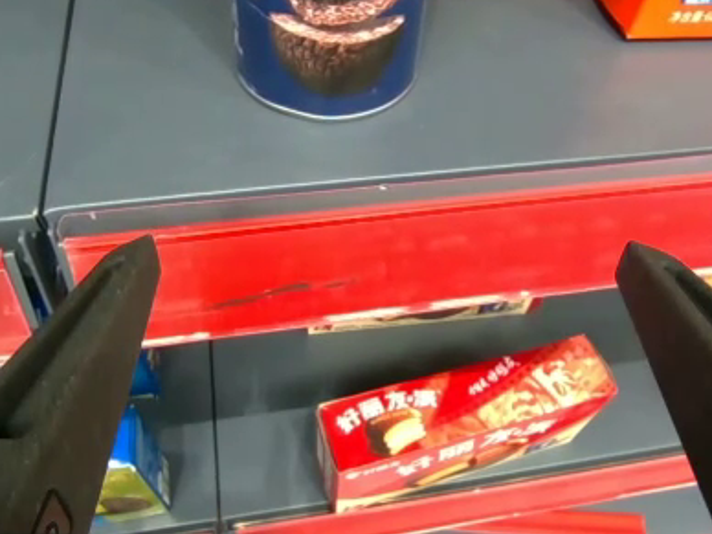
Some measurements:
Query: Give me the range from the camera to the spot at (175, 261). Use inches.
Result: 7.6 inches.
Query: What's the distance from my viewpoint to the spot at (109, 41)? Use inches.
Result: 9.0 inches.
Query: Distance of the red box at (472, 426) from the lens? Use inches.
Result: 17.7 inches.
Query: the depth at the spot at (441, 32)? Use inches.
Result: 9.7 inches.
Query: What's the distance from my viewpoint to the spot at (707, 320)? Use inches.
Result: 3.9 inches.
